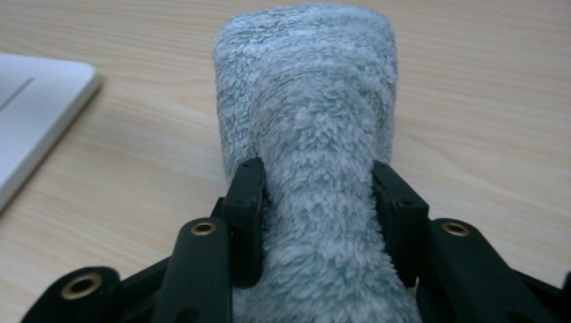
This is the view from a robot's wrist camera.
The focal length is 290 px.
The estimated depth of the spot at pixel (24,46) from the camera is 25.3 cm.
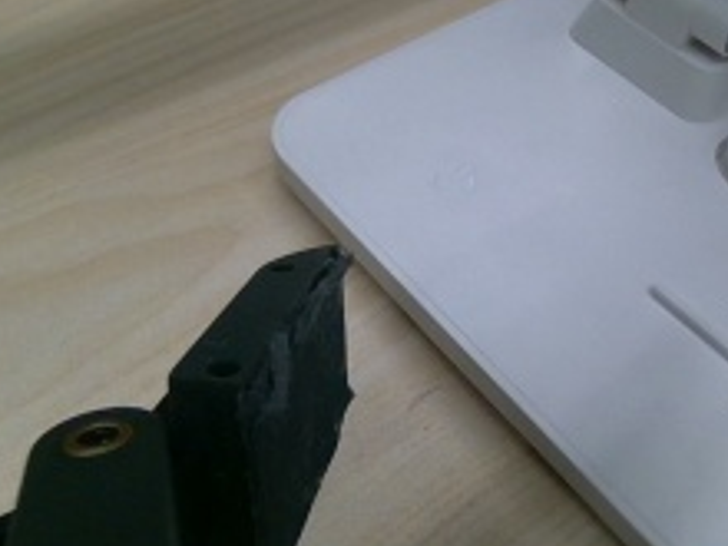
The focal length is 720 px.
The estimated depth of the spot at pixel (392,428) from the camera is 13.8 cm.
